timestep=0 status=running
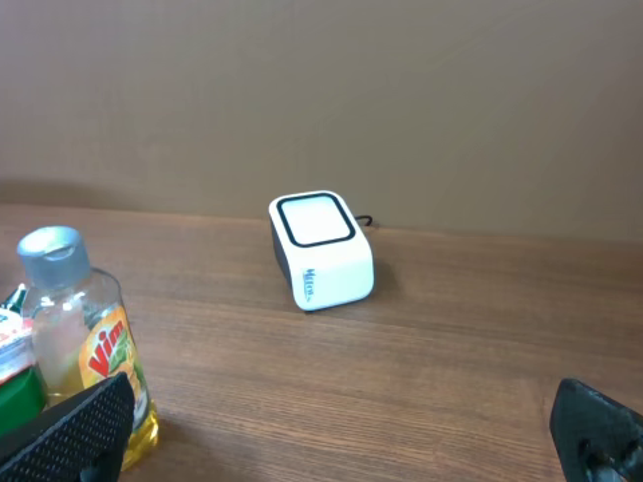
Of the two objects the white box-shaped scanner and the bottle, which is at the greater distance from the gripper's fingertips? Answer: The white box-shaped scanner.
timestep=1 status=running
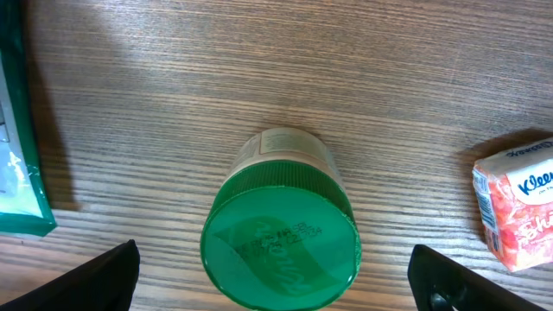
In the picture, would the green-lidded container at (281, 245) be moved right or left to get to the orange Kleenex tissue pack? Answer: Right.
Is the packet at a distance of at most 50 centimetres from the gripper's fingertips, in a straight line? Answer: Yes.
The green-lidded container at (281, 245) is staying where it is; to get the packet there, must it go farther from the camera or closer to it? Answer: Closer.
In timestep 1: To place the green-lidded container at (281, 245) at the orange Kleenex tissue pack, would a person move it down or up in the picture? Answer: Up.
